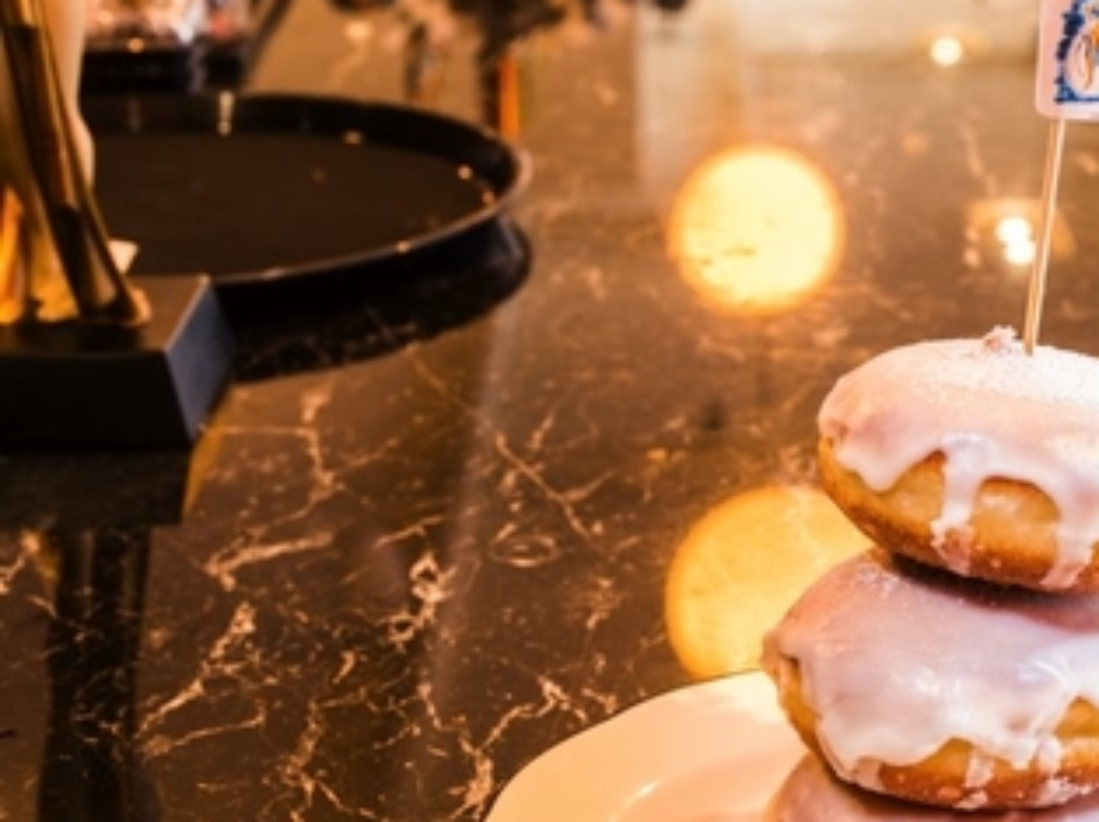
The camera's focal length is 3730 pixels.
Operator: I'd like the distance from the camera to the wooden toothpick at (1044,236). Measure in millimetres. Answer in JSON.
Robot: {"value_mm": 851}
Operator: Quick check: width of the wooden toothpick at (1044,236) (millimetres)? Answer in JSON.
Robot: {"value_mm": 2}
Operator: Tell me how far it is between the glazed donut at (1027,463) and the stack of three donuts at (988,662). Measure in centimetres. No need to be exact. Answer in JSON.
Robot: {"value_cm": 5}
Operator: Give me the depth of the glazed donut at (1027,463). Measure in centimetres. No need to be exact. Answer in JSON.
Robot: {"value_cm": 81}
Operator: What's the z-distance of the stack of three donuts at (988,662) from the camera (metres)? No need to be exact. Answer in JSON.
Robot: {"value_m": 0.82}
